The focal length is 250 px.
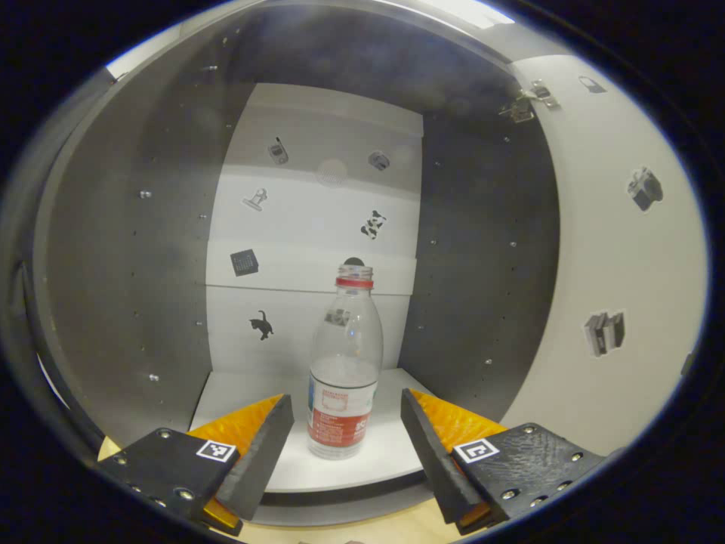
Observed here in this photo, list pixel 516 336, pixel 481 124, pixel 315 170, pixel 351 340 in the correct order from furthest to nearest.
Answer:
1. pixel 315 170
2. pixel 481 124
3. pixel 516 336
4. pixel 351 340

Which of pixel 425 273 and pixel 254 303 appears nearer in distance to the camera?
pixel 254 303

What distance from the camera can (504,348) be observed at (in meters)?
0.247

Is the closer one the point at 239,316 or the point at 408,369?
the point at 239,316

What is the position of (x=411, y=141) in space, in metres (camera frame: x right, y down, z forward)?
(0.109, -0.318, 0.444)

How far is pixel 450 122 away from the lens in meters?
0.355

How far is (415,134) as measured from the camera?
1.462 ft

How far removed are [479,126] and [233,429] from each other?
48.4 cm

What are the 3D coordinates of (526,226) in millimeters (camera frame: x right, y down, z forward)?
(196, -62, 235)

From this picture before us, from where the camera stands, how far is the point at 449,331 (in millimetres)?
351

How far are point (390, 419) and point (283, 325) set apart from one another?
24.2cm

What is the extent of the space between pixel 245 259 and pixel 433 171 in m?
0.387

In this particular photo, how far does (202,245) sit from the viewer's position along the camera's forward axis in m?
0.290

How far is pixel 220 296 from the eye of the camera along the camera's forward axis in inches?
13.31

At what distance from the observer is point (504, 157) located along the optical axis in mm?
256

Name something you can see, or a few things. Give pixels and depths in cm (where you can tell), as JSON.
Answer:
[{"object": "bottle", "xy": [343, 370], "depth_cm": 17.6}, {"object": "cabinet", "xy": [121, 287]}]

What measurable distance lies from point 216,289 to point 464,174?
1.486 feet

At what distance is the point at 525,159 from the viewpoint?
0.222 metres
